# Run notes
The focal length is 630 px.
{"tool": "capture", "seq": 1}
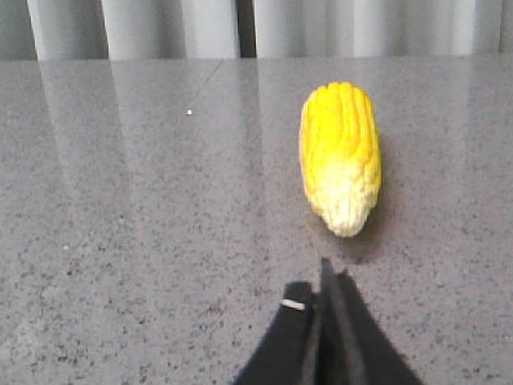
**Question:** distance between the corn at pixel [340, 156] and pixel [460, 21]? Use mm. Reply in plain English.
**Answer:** The real-world distance between the corn at pixel [340, 156] and pixel [460, 21] is approximately 429 mm.

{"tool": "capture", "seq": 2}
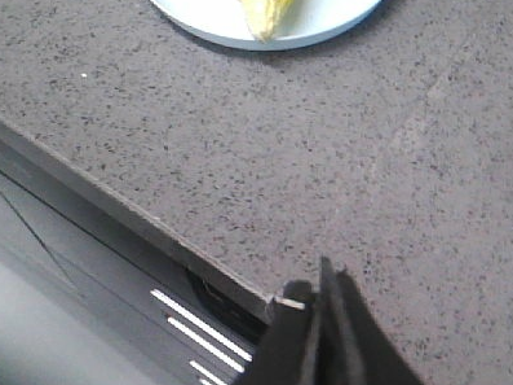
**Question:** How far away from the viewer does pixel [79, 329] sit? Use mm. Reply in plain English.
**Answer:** In camera coordinates, pixel [79, 329] has a depth of 1214 mm.

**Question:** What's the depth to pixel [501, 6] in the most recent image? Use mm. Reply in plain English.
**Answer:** Looking through the camera, pixel [501, 6] in the most recent image is about 407 mm away.

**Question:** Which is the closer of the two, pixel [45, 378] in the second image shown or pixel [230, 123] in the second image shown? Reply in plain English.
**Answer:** Pixel [45, 378] in the second image shown and pixel [230, 123] in the second image shown differ in depth, and the closer of them is pixel [230, 123] in the second image shown.

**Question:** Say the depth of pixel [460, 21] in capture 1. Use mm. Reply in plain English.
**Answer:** The scene depth at pixel [460, 21] in capture 1 is 686 mm.

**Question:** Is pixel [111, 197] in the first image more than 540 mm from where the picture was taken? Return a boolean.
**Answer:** False

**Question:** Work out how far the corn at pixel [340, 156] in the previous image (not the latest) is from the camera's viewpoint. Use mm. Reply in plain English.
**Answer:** The scene depth at the corn at pixel [340, 156] in the previous image (not the latest) is 337 mm.

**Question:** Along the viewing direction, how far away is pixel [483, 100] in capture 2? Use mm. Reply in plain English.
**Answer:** The distance from the camera to pixel [483, 100] in capture 2 is 370 mm.

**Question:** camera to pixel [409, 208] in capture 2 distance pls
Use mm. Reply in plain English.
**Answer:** The camera's distance to pixel [409, 208] in capture 2 comes out to 338 mm.

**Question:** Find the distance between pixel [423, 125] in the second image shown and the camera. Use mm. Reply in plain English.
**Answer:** The camera sees pixel [423, 125] in the second image shown at a depth of 363 mm.

